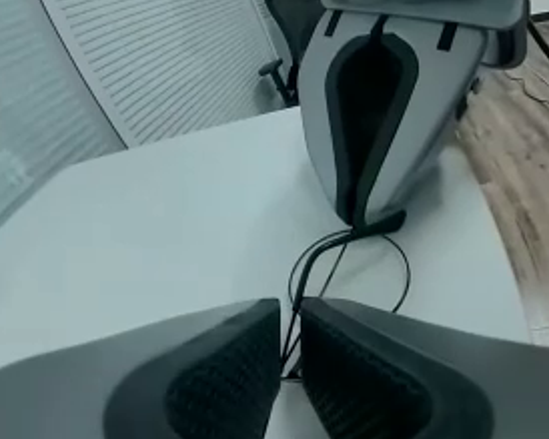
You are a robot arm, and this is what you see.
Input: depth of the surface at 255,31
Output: approx. 126.3 centimeters
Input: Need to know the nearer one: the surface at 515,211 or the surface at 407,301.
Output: the surface at 407,301
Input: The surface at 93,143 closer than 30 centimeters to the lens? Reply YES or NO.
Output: NO
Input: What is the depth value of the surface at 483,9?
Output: approx. 8.5 centimeters
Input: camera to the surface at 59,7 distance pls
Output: approx. 45.1 centimeters
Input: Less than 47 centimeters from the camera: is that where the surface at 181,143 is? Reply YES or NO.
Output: YES
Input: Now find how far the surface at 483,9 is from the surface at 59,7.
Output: approx. 73.2 centimeters
